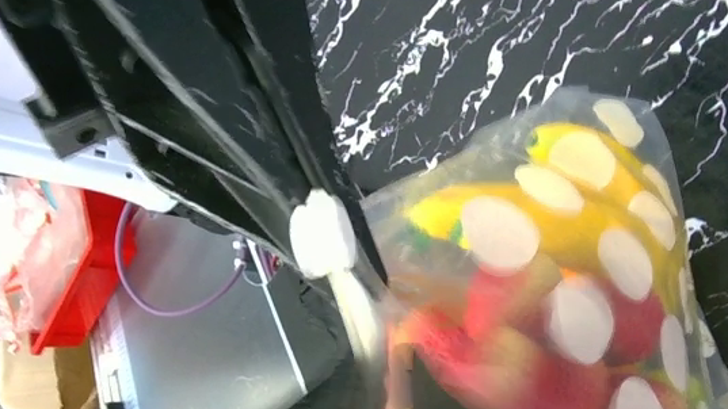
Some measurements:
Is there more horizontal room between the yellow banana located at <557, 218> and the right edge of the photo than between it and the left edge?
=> no
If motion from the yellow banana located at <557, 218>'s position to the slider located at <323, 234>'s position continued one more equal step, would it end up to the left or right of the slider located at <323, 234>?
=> left
